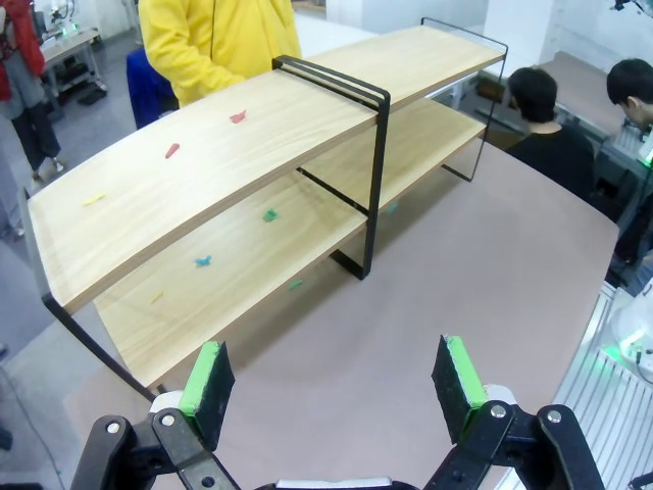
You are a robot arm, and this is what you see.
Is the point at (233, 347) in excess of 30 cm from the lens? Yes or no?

Yes

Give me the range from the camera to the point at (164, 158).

Approximately 40.4 cm

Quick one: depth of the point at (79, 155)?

Approximately 232.4 cm

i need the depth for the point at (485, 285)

Approximately 73.9 cm

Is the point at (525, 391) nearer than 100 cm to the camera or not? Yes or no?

Yes

